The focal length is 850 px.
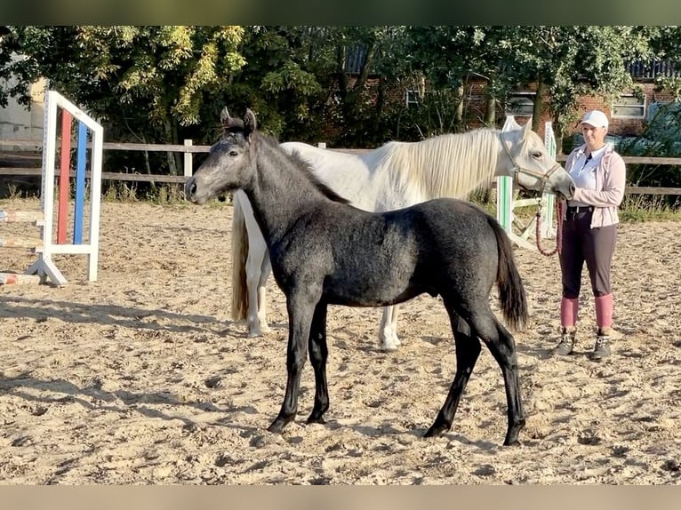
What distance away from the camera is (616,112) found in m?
27.3

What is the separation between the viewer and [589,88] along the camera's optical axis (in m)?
19.0

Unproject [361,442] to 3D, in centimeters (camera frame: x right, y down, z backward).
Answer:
(10, 94, -425)

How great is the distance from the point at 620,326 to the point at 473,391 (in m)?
2.49

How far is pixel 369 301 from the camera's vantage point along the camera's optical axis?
4.34 m

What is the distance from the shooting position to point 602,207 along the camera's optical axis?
5.92 meters

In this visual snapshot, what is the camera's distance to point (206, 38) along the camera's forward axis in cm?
1986

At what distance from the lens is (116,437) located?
4297mm

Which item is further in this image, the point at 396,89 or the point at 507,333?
the point at 396,89

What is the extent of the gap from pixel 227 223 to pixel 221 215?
1105 millimetres

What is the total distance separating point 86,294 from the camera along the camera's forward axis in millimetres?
8570

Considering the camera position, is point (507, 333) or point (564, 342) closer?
point (507, 333)

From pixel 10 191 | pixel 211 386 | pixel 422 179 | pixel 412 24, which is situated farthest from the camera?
pixel 10 191

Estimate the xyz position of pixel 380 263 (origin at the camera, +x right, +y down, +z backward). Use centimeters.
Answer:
(20, 4, -428)

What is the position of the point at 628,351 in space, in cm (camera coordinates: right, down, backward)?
(214, 72, -630)

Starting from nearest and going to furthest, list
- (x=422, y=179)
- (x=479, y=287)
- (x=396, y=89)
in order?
(x=479, y=287), (x=422, y=179), (x=396, y=89)

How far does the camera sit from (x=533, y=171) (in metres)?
6.38

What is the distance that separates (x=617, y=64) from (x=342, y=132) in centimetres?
779

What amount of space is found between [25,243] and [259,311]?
3.25 m

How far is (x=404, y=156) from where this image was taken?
6484mm

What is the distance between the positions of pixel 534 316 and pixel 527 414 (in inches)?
118

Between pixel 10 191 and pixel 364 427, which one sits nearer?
pixel 364 427

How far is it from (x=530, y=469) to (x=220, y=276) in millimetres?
6402
